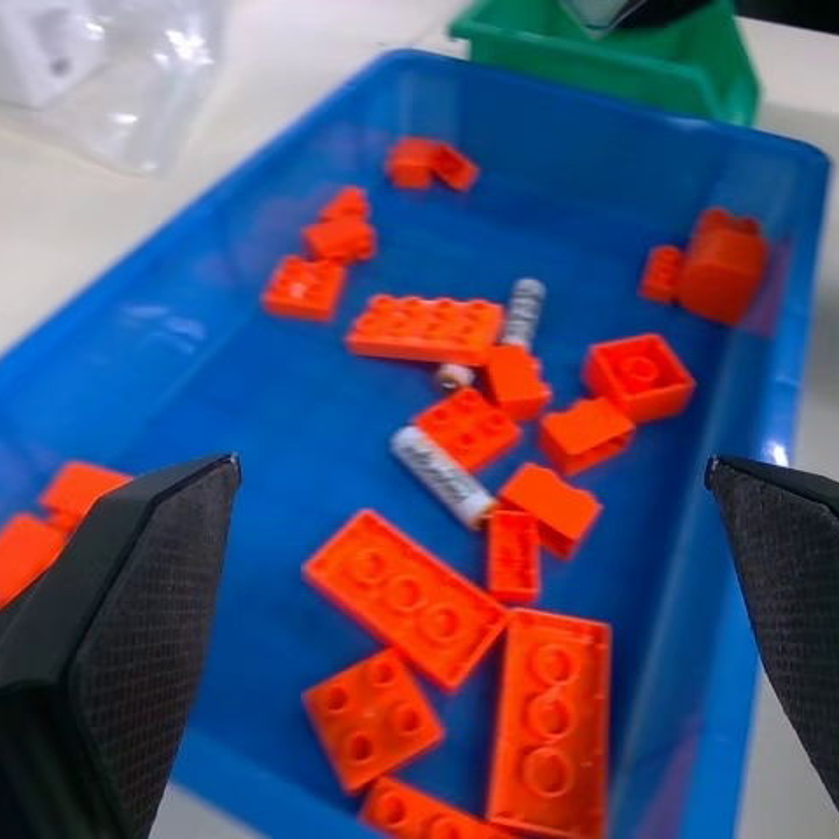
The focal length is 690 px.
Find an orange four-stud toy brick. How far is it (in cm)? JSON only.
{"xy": [371, 715], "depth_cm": 19.2}
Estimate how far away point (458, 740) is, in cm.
19.7
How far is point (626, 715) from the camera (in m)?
0.199
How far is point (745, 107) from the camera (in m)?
0.412
